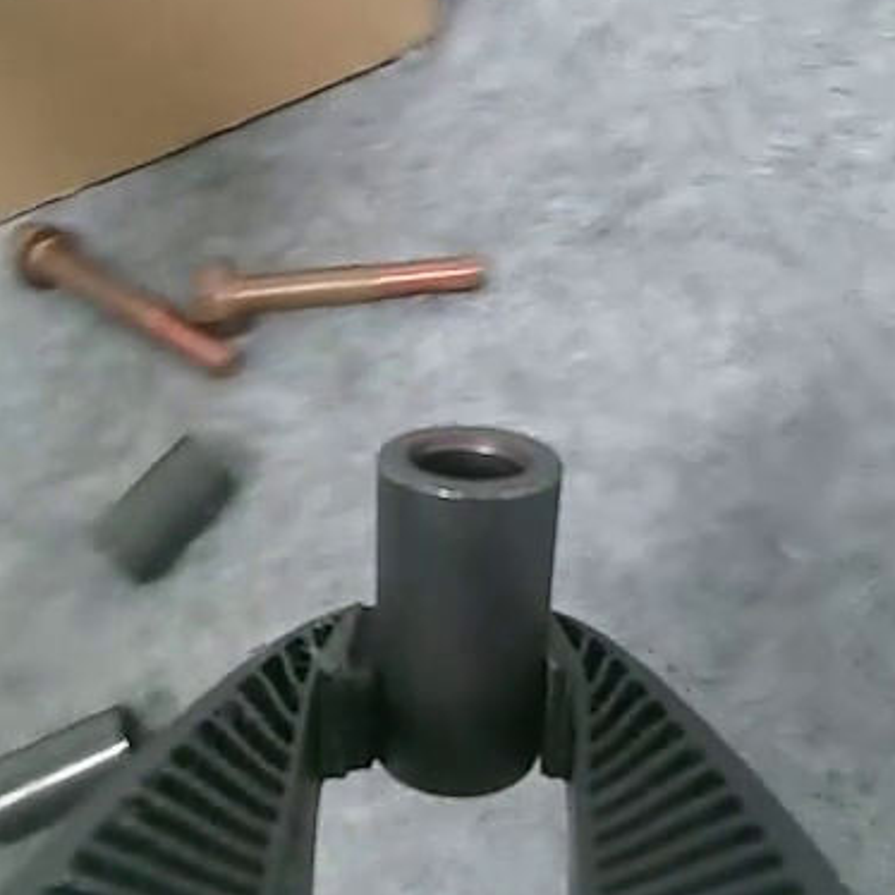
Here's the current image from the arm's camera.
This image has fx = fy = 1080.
the dark grey tubular sleeve width across:
2.0 cm
the dark grey tubular sleeve depth value:
11.5 cm
length of the dark grey tubular sleeve:
4.3 cm
